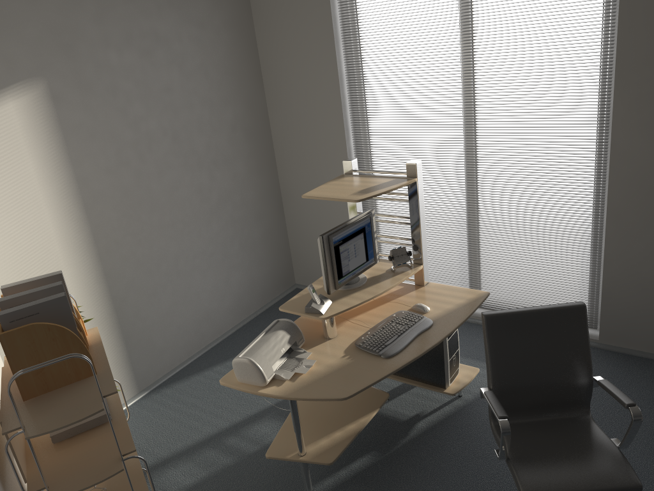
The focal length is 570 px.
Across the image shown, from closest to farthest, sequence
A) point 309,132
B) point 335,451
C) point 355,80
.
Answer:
point 335,451 < point 355,80 < point 309,132

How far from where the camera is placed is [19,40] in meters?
3.27

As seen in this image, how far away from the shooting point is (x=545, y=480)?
7.78ft

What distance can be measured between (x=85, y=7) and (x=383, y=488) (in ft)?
11.2

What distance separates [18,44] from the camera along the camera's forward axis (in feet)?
10.7

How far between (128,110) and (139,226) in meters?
0.81

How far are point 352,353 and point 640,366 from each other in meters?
2.13

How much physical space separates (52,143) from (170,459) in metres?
2.11

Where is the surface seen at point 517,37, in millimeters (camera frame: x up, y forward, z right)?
(1406, 3830, 1285)

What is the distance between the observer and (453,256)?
4.62m

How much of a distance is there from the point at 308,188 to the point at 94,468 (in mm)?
3508

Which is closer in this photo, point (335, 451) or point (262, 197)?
point (335, 451)

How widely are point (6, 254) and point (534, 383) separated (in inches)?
119

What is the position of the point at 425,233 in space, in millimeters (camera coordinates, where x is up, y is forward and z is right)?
(76, 3654, 632)

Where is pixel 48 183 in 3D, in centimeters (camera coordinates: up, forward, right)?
(38, 351, -172)

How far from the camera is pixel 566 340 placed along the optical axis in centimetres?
268

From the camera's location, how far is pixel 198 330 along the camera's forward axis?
4.68 m

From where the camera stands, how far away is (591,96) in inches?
141

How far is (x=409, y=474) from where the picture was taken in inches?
127

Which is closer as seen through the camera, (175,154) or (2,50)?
(2,50)

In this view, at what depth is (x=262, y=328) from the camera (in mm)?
4993

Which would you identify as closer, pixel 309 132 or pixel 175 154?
pixel 175 154

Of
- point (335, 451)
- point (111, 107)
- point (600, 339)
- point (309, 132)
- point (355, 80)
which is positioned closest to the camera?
point (335, 451)
